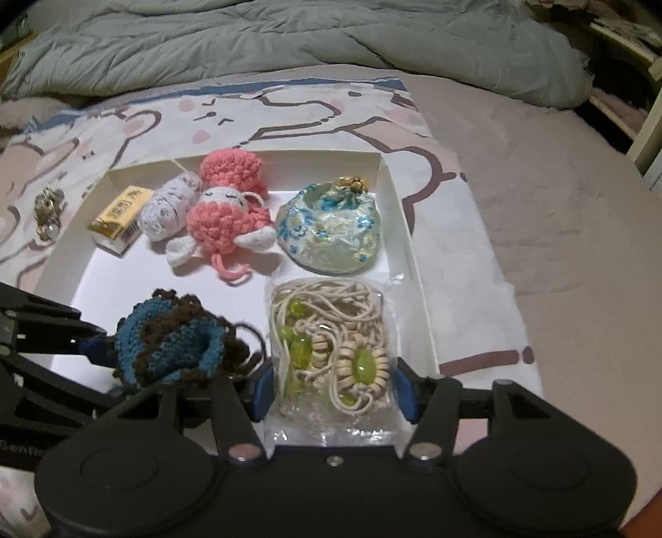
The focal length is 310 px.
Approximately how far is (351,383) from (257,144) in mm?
353

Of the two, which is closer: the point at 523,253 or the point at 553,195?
the point at 523,253

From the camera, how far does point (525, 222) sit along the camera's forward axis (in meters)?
0.345

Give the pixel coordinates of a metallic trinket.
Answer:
(48, 211)

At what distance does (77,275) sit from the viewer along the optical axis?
22.9 centimetres

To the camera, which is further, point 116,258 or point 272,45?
point 272,45

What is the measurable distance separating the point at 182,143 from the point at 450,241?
1.262ft

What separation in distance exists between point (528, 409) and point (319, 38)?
2.603 ft

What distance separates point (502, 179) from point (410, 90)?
30.3 cm

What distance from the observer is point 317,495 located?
45 mm

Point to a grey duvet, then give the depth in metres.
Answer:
(290, 46), 0.555 metres

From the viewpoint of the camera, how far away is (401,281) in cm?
23.0

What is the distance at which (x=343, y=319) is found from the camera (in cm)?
13.2

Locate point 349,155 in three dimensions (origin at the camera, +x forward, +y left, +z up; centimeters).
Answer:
(28.7, -1.1, 13.2)

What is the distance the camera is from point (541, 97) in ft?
1.996

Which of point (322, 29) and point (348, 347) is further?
point (322, 29)

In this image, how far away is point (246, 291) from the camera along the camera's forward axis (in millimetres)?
240

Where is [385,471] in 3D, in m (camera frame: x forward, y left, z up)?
(0.051, -0.009, -0.035)

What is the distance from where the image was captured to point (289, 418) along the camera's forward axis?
0.121m
